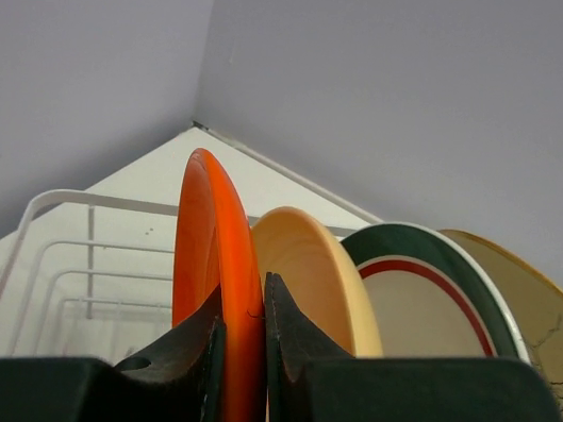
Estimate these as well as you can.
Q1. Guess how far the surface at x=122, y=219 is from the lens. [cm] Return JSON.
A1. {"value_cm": 42.1}

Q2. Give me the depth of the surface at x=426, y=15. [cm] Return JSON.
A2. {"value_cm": 43.4}

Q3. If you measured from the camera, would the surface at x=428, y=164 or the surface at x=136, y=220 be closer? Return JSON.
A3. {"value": "surface at x=136, y=220"}

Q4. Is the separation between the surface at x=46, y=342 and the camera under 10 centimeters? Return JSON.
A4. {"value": false}

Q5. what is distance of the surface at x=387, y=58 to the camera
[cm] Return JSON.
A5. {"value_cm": 47.2}

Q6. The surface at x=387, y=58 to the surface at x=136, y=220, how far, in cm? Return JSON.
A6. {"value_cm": 32.2}

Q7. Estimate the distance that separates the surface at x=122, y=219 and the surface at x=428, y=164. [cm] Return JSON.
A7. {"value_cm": 35.5}

